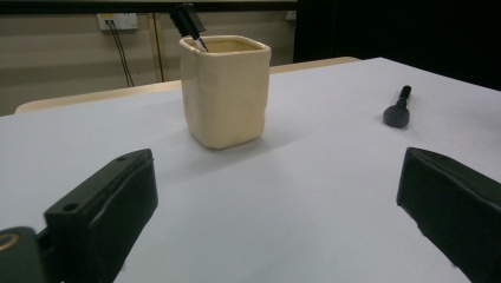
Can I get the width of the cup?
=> 9.2 centimeters
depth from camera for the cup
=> 25.2 centimeters
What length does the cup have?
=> 13.4 centimeters
